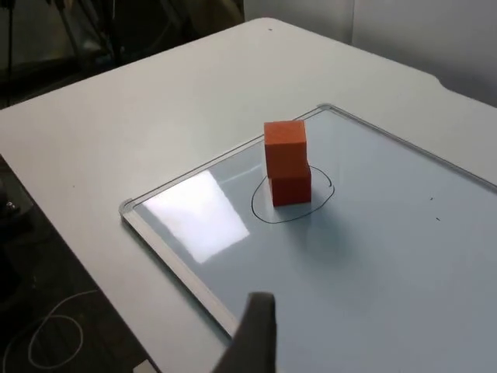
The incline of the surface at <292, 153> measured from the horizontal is 90°.
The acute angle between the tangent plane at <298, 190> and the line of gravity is 9°.
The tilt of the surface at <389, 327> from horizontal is 1°.
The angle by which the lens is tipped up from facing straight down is 52°.
